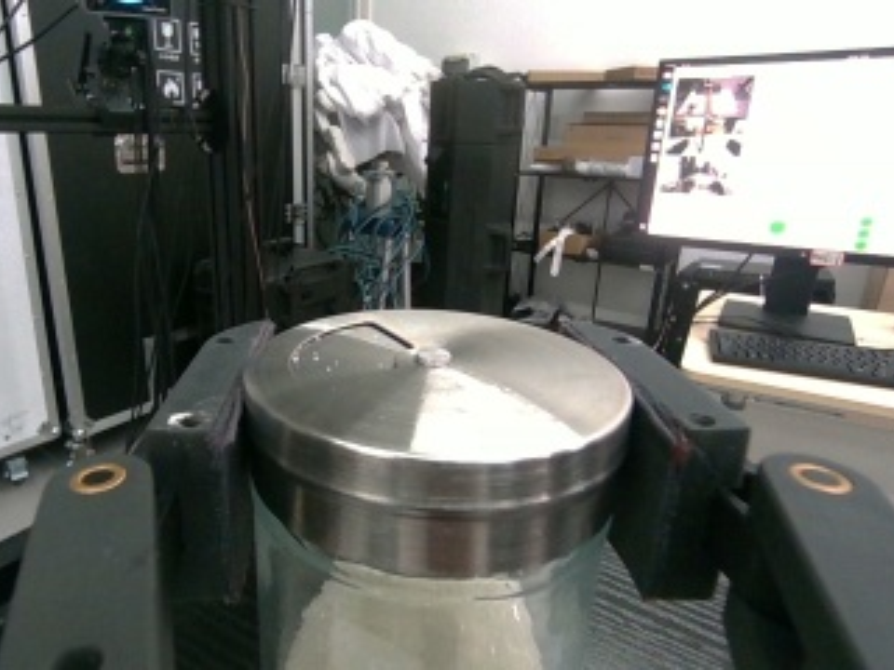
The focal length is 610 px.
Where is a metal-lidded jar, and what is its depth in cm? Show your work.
Pixel: (437, 420)
Endpoints: (255, 489), (607, 489)
Size in pixels = 607 - 255 = 352 px
Real size ~ 4.3 cm
Distance = focal length * real size / size in pixels = 610 * 4.3 / 352 = 7.5 cm
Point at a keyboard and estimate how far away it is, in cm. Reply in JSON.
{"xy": [884, 369], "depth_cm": 96.5}
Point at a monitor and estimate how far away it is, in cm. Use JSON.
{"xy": [797, 160], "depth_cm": 108.9}
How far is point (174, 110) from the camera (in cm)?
107.1
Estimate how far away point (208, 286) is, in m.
1.946
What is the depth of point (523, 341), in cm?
9.4
